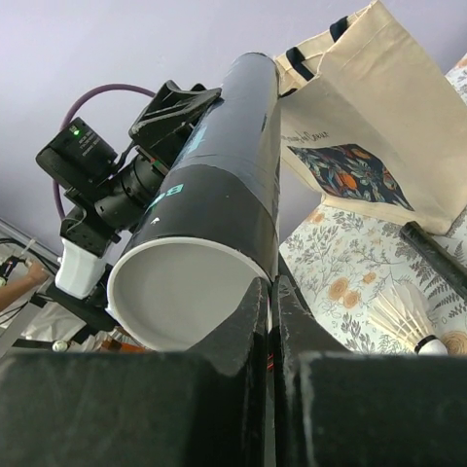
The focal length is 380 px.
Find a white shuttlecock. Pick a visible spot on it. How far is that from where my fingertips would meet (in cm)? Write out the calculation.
Where the fingertips would meet: at (268, 287), depth: about 14.9 cm
White shuttlecock: at (400, 306), depth: about 39.2 cm
Ahead = object depth - fingertip depth = 39.2 - 14.9 = 24.3 cm
Right of the fingertips: about 13.3 cm
Down from the fingertips: about 5.2 cm
Total distance = sqrt(ahead^2 + right^2 + down^2) = sqrt(24.3^2 + 13.3^2 + 5.2^2) = 28.2 cm
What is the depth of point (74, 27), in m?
0.656
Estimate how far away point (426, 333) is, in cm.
37.5
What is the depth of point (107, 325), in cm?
62.7
